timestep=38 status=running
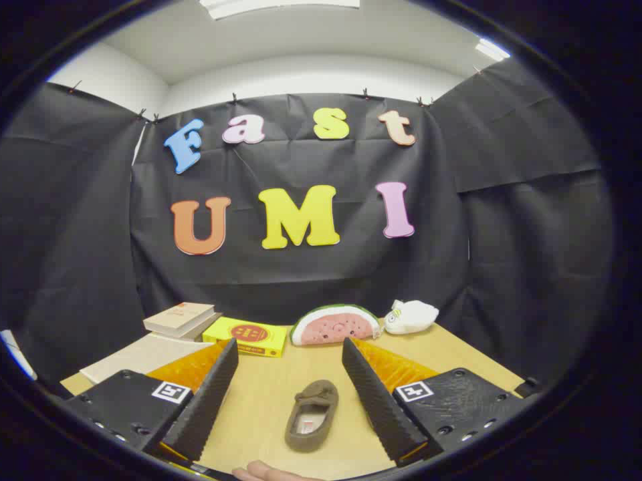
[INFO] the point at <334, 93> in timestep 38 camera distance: 108.7 centimeters
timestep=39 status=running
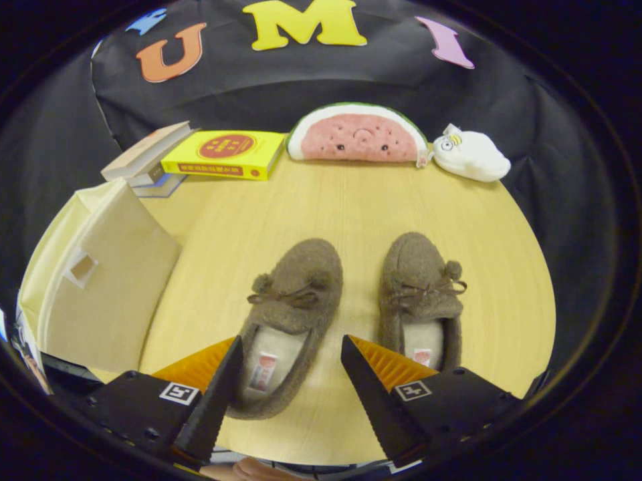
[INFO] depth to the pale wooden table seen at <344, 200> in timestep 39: 36.6 centimeters
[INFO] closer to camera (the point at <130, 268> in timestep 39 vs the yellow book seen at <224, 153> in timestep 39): The point at <130, 268> in timestep 39
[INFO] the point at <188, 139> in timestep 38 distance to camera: 99.8 centimeters
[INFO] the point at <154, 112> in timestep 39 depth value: 49.7 centimeters
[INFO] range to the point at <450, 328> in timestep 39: 17.1 centimeters
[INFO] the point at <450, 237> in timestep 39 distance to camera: 31.1 centimeters
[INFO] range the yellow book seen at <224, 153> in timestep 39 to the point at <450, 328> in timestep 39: 50.7 centimeters
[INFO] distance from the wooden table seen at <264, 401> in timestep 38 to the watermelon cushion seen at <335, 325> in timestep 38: 36.2 centimeters
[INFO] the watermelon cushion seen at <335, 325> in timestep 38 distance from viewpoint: 63.9 centimeters
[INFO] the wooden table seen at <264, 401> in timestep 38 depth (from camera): 33.1 centimeters
